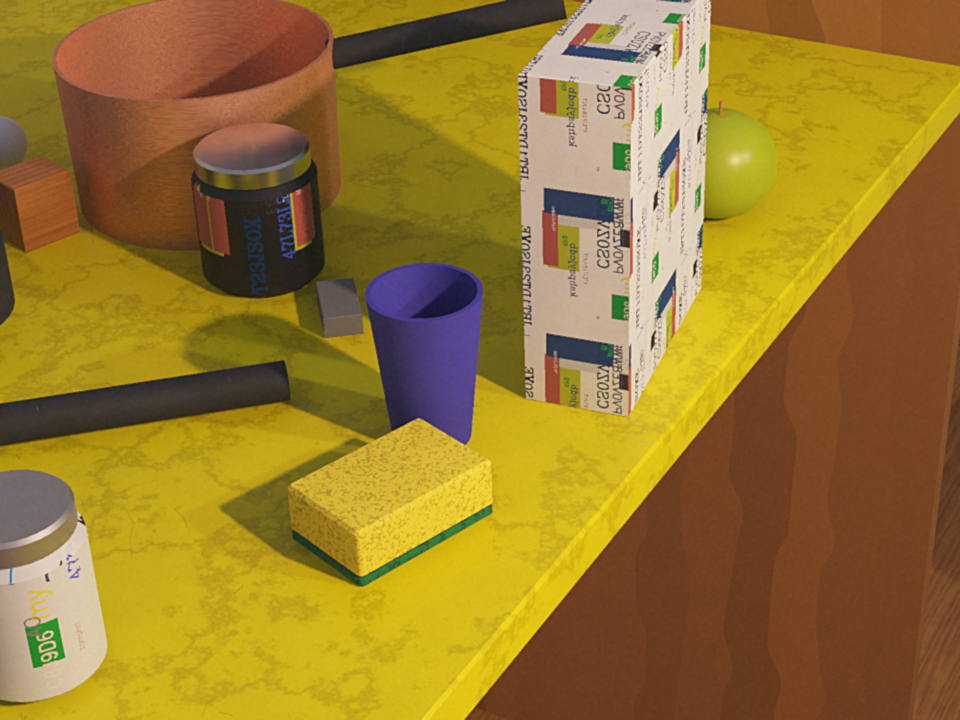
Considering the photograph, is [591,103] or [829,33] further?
[829,33]

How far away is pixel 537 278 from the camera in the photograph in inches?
41.69

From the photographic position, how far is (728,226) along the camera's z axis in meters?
1.288

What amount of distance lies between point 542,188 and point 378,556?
0.752 ft

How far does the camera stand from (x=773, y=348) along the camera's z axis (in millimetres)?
1745

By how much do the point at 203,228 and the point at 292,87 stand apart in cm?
12.3

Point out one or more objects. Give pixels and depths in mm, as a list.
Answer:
- cup [428,347]: 1010 mm
- box [611,196]: 1013 mm

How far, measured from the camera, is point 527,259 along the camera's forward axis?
1055 millimetres

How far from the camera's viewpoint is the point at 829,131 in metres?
1.416

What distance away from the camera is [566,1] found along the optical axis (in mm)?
1672

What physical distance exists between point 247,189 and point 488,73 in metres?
0.413

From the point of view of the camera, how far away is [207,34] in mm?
1404

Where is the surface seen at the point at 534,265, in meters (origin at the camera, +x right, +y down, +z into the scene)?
(0.031, -0.055, 1.055)

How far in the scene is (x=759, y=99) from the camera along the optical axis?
1.472 m

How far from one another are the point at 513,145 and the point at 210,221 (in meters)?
0.306

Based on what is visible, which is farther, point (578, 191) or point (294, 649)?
point (578, 191)

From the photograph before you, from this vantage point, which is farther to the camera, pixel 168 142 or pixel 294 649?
pixel 168 142

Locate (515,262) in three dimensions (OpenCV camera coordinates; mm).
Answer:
(24, -67, 1254)
